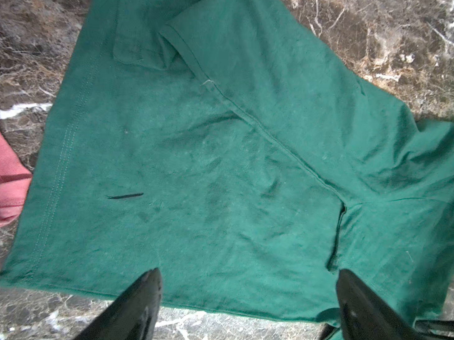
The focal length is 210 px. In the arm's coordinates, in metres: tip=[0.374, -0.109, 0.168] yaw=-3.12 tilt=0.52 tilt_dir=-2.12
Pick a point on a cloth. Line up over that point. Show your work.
Cloth: at (291, 175)
Going straight down, the gripper lands at: (205, 203)
Gap right in the image ≈ 0.108 m
Gap up in the image ≈ 0.026 m
Image right, in the arm's axes = (cos(yaw), sin(yaw)) = (cos(-3.12), sin(-3.12)) = (-1.000, -0.022)
Image up, in the arm's axes = (-sin(yaw), cos(yaw)) = (0.022, -1.000)
Move = gap right × image right + gap up × image up = 0.108 × (-1.000, -0.022) + 0.026 × (0.022, -1.000) = (-0.107, -0.028) m
Target = tip + move = (0.374, -0.109) + (-0.107, -0.028) = (0.267, -0.137) m
Distance to move = √((-0.107)² + (-0.028)²) = 0.111 m
Lined up before moving (within 0.02 m)? 0.111 ≥ 0.02, so no
